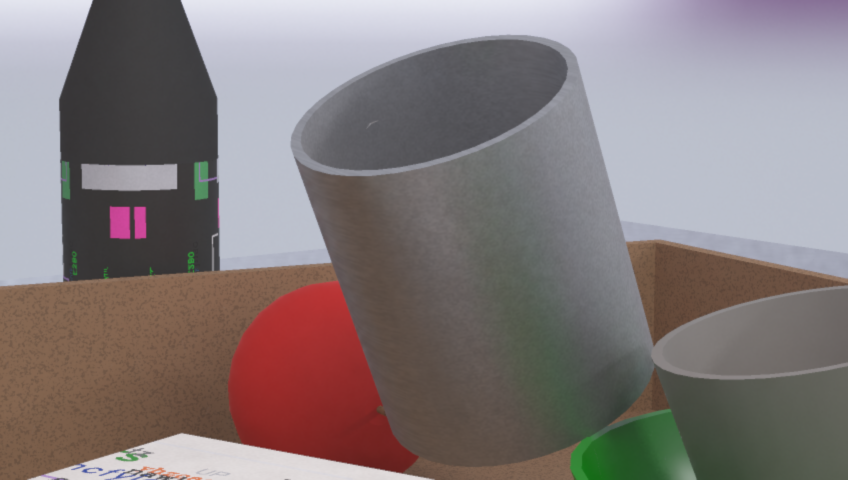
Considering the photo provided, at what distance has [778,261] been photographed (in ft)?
18.945

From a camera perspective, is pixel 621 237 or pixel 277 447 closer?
pixel 621 237

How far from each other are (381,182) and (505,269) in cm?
4.1

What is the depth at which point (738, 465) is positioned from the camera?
444 millimetres

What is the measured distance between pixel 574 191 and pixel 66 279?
26.9cm

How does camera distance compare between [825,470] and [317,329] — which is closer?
[825,470]

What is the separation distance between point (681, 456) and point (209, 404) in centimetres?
20.8

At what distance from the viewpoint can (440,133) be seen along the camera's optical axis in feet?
1.727

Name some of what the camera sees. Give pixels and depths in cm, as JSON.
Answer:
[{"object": "mug", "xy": [479, 248], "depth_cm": 45.6}]

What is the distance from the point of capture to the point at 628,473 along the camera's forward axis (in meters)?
0.496

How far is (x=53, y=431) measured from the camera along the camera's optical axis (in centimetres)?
62.7

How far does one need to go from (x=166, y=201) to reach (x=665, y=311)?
21.9 centimetres

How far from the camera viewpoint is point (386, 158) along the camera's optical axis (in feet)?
1.716

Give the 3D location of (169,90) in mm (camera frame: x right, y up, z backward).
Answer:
(-94, 55, -647)

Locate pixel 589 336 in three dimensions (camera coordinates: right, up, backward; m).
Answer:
(0.045, -0.026, -0.478)

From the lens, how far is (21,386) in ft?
2.031

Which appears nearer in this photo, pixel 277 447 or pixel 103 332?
pixel 277 447

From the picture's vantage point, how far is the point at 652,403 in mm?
747
